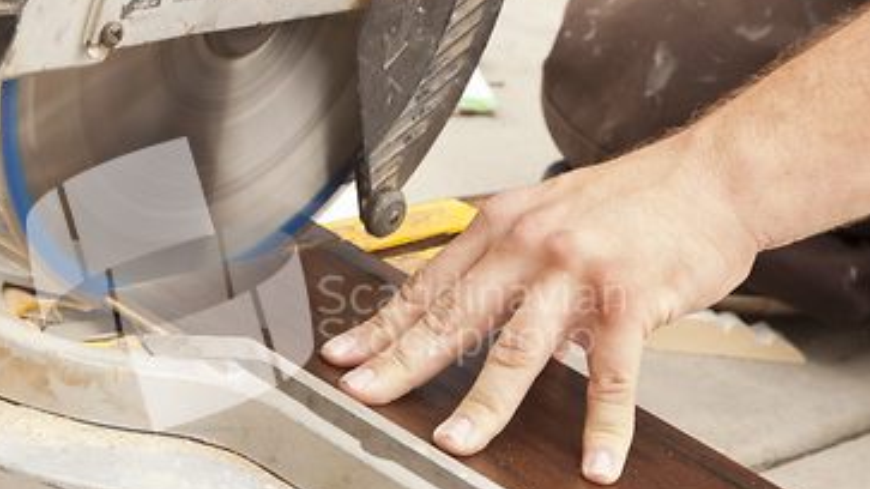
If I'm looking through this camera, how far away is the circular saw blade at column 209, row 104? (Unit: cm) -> approximately 107.5 cm
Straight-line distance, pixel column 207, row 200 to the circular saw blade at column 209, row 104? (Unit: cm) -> approximately 5.9 cm
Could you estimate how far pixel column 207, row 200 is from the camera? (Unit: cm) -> approximately 110.5 cm
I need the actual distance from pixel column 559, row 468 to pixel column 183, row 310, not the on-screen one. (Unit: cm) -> approximately 23.2 cm
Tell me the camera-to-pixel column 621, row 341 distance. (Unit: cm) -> approximately 101.1 cm
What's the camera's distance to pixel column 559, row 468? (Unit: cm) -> approximately 100.4 cm
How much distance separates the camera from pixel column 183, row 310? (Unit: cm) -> approximately 109.9 cm
